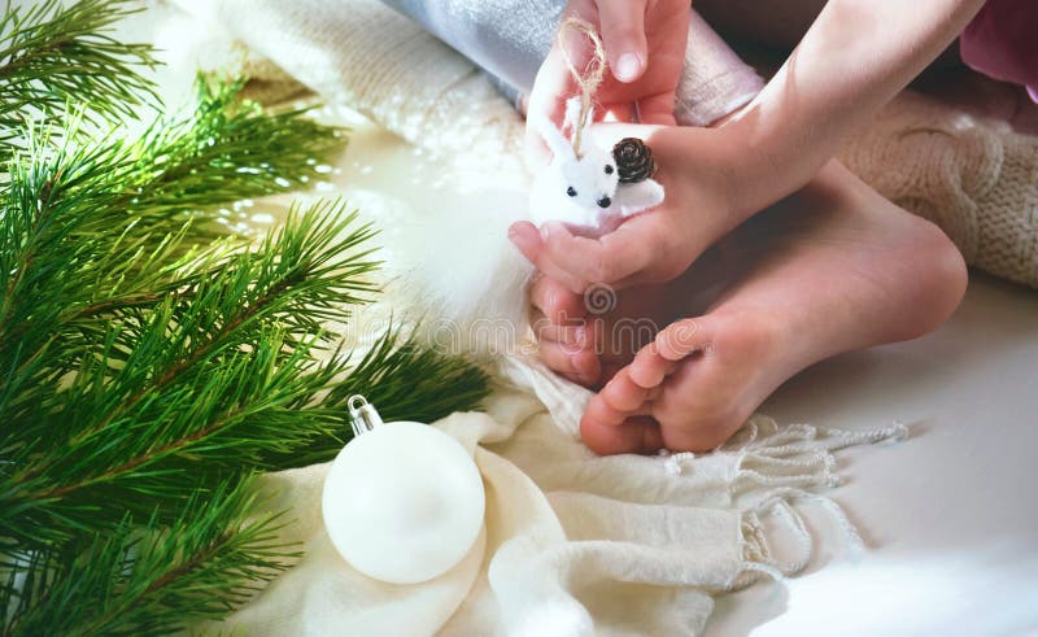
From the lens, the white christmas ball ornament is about 0.52 meters away.
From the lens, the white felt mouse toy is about 0.57 meters away.
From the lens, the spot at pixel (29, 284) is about 0.53 meters away.
